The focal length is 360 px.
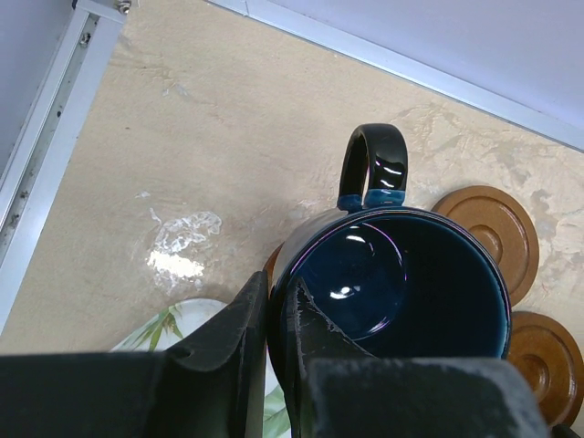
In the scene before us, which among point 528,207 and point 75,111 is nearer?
point 75,111

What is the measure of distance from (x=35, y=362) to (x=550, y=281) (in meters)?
0.392

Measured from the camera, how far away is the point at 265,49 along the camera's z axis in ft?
0.958

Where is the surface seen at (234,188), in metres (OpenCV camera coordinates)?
(-0.049, -0.026, 0.275)

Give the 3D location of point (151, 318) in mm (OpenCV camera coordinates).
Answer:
(-105, 69, 254)

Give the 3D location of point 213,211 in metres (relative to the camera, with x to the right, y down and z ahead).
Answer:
(-0.064, -0.008, 0.271)

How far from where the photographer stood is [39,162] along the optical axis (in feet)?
0.869

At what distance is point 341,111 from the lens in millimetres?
300

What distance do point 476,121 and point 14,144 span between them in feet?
1.268

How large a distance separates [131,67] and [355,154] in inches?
8.56

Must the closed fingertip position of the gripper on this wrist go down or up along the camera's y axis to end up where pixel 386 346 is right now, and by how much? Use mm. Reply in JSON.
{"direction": "down", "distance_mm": 36}

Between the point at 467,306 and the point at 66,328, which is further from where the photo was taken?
the point at 66,328

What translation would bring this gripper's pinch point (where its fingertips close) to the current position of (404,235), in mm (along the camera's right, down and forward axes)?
(56, -18, 10)

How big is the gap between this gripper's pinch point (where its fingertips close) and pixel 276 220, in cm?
13.4

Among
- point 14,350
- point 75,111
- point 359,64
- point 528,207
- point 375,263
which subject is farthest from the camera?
point 528,207

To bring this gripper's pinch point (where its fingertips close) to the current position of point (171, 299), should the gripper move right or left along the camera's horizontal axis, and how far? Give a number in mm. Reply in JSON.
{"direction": "left", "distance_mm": 84}

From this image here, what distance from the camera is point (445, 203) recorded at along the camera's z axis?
0.977ft

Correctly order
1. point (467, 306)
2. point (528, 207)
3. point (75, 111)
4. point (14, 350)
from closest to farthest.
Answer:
point (467, 306) → point (14, 350) → point (75, 111) → point (528, 207)

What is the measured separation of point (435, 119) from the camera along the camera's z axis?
317 mm

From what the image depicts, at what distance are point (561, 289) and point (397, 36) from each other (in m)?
0.277

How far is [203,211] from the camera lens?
0.269 metres

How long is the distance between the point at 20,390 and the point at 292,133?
273 mm

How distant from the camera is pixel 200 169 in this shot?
27.2cm

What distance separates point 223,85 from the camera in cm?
28.2

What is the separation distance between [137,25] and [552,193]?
0.393 metres

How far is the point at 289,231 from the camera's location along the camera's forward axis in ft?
0.920

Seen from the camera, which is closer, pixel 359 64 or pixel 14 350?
pixel 14 350
